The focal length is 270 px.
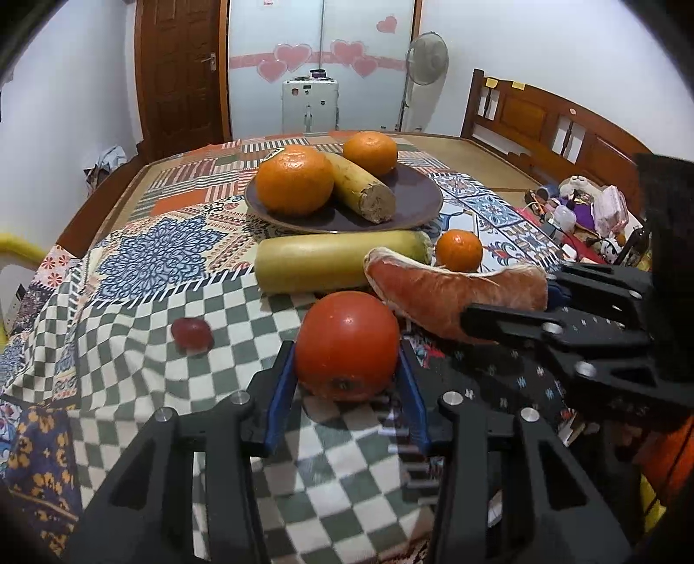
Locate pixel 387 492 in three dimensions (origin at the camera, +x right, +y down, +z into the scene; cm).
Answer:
(1.7, 9.3, 8.8)

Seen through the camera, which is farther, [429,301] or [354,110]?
[354,110]

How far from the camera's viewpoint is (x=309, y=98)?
4.620ft

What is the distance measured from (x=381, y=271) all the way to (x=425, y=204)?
0.128 meters

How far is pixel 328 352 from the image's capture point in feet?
0.313

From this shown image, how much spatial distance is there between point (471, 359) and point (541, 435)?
0.296ft

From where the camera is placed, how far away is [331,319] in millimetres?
101

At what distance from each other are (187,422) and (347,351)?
62mm

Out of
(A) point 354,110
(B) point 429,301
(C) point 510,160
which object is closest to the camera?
(B) point 429,301

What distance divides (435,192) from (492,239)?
0.076m

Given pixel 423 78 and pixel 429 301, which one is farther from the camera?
pixel 423 78

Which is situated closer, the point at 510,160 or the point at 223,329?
the point at 223,329

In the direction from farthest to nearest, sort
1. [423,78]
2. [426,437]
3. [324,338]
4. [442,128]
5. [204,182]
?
[442,128]
[423,78]
[204,182]
[324,338]
[426,437]

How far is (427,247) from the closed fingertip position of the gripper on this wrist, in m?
0.086

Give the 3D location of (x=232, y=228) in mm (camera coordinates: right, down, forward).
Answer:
(-108, -48, 231)

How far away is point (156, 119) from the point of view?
1.706m

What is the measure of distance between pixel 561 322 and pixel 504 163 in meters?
1.511

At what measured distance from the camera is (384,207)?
216mm

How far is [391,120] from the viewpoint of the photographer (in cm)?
201.6

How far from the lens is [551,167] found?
3.186 ft

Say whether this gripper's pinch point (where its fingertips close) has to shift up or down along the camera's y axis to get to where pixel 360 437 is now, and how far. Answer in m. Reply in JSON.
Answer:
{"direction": "down", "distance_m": 0.039}

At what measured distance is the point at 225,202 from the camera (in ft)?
0.878

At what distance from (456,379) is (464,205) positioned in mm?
230

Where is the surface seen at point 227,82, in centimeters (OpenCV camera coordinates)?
(-87.3, -143.2, 138.8)

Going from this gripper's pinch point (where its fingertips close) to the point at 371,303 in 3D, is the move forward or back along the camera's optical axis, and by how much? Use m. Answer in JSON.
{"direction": "back", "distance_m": 0.019}

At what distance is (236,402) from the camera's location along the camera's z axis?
2.83 inches

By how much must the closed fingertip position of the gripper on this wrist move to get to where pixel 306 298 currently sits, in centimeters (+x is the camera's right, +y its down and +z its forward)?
(-2.7, -2.3, 4.2)
